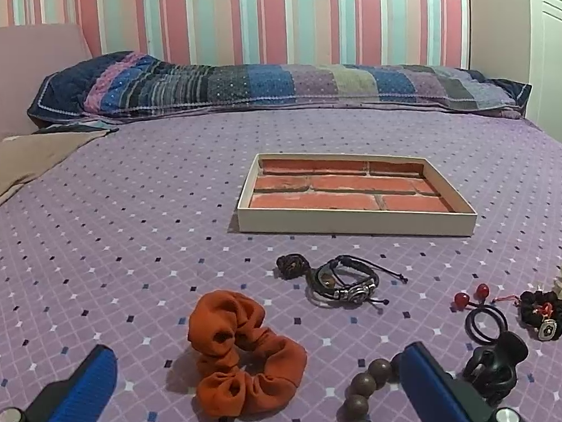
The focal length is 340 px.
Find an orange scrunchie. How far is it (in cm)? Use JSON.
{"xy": [226, 319], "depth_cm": 24.1}
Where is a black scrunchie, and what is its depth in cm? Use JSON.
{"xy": [533, 302], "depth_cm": 26.9}
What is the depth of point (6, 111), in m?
1.001
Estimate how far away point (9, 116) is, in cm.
102.1
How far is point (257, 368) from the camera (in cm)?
26.0
